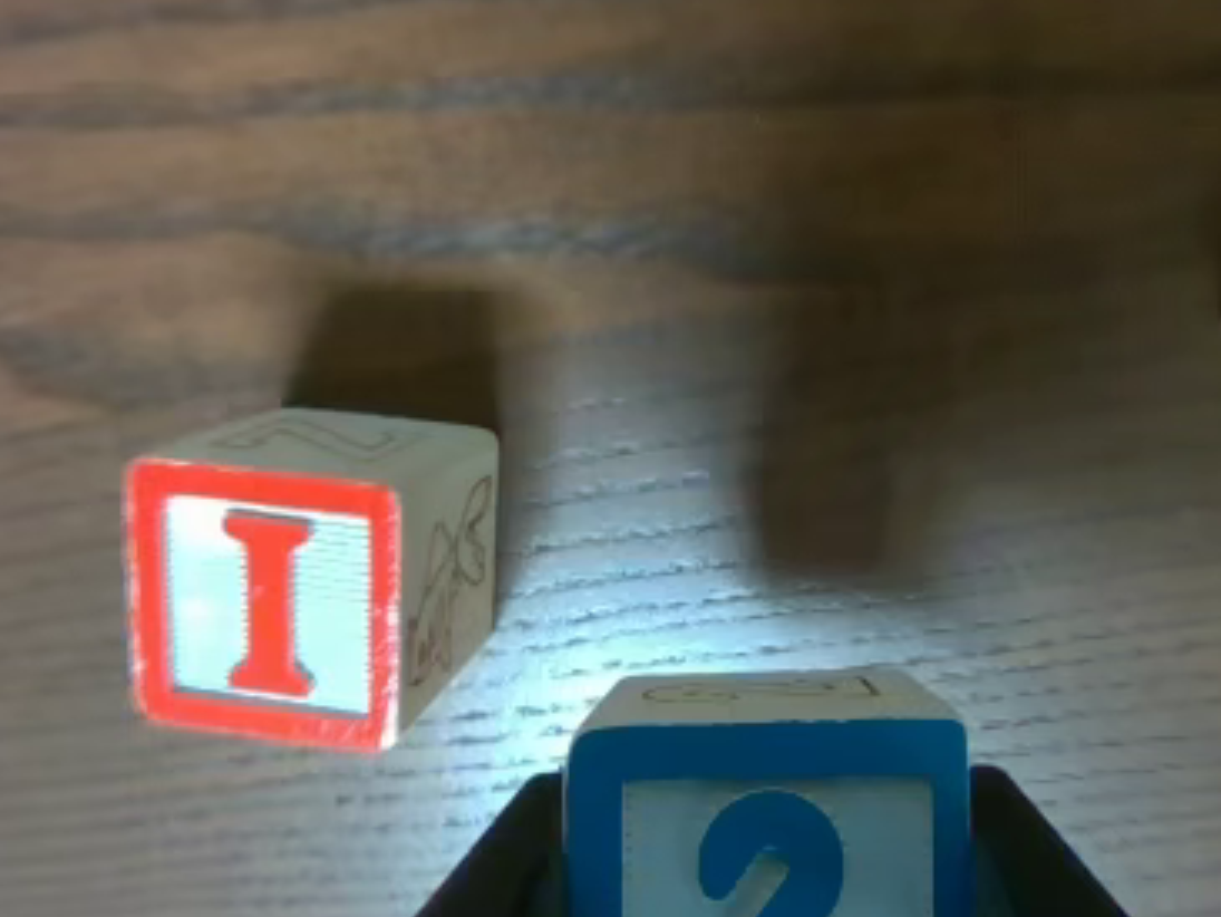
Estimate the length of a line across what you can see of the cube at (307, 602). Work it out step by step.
Actual size ≈ 4.0 cm
Edges: (304, 743), (313, 408)
Size in pixels = √((313 − 304)² + (743 − 408)²) = 335 px
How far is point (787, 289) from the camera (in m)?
0.130
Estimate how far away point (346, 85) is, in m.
0.130
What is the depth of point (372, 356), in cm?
13.7
